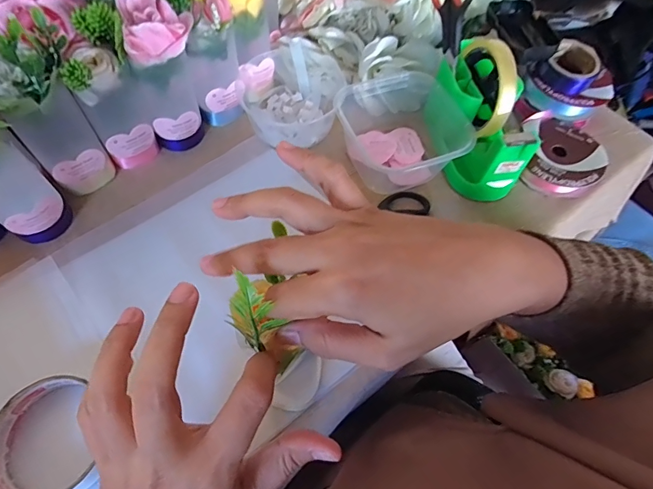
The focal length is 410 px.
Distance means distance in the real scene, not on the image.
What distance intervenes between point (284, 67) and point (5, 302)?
36.2 cm

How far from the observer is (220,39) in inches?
14.61

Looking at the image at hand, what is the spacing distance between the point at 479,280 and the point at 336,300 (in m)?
0.071

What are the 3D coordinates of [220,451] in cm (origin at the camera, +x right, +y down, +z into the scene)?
(-4.7, 9.1, 17.8)

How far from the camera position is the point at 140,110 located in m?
0.396

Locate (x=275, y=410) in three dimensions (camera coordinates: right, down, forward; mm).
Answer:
(-40, 128, 313)

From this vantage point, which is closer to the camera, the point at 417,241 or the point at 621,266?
the point at 417,241

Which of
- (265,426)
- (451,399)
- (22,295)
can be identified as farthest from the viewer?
(451,399)

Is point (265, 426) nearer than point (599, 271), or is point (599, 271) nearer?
point (599, 271)

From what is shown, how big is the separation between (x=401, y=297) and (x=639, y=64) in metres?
0.927

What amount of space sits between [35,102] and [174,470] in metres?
0.291

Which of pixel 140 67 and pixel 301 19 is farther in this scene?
pixel 301 19

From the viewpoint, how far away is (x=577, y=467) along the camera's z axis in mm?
225

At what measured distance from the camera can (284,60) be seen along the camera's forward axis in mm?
466

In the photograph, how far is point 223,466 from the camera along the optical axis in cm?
17.8

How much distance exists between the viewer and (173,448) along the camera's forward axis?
0.172 meters

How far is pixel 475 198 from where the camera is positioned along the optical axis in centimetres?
42.7

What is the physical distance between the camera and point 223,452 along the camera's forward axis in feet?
0.586

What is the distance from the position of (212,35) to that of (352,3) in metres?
0.184

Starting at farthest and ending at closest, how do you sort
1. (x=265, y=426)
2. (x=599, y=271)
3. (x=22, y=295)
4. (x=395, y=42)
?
(x=395, y=42) > (x=22, y=295) > (x=265, y=426) > (x=599, y=271)

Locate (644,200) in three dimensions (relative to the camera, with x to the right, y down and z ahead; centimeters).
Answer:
(92.4, -12.8, 121.7)

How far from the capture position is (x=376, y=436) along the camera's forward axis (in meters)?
0.361

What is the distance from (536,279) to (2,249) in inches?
17.30
